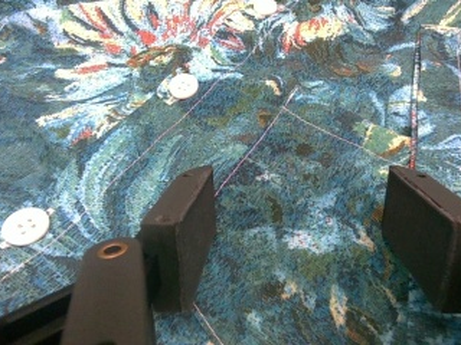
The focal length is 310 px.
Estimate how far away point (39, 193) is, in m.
0.11
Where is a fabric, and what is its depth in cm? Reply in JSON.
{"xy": [353, 86], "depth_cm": 14.3}
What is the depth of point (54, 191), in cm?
11.3
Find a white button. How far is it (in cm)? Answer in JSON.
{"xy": [26, 223], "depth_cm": 10.6}
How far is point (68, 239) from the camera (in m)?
0.10
